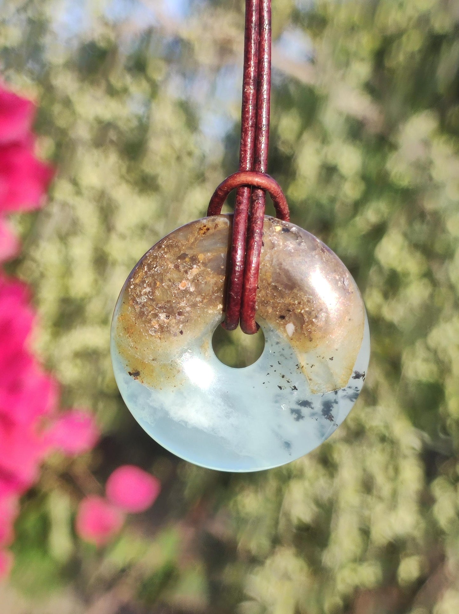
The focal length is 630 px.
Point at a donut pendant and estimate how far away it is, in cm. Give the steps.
Position in the image: (262, 388)
Endpoints: (111, 340), (368, 355)
Size in pixels = sqrt((368 - 111)^2 + (355 - 340)^2) = 257 px
True size ≈ 4.0 cm
Depth = focal length * true size / size in pixels = 630 * 4.0 / 257 = 9.8 cm
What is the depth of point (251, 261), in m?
0.092
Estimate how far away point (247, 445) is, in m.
0.098
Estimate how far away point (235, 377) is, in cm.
9.9
